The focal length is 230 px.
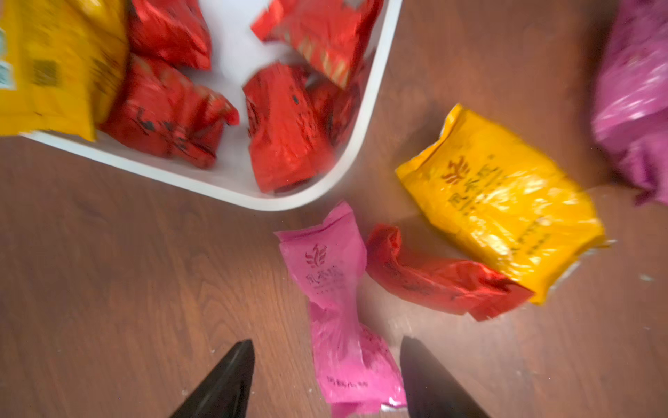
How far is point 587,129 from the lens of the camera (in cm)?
15.5

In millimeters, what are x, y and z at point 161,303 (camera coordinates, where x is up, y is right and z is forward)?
(-78, -153, 210)

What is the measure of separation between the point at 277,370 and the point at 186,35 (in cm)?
24.5

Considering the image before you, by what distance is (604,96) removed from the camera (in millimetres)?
140

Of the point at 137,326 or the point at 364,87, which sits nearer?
the point at 364,87

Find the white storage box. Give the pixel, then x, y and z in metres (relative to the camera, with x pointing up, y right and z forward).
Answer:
(363,120), at (0.043, 0.017, 0.119)

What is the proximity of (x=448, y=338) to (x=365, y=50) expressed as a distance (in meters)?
0.192

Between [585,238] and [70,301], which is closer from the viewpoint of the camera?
[585,238]

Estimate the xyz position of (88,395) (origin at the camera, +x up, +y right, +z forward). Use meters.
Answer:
(-0.167, -0.235, 0.225)

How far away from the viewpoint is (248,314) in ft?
0.648

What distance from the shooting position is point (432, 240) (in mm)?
172

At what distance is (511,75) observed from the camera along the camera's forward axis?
161mm

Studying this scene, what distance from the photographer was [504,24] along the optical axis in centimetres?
16.0

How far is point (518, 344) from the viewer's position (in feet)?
0.545

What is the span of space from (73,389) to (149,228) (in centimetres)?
17.4

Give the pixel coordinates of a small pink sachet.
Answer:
[332,289]

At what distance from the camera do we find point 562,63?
156mm

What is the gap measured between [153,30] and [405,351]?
0.733ft

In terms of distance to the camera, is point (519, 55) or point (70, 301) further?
point (70, 301)
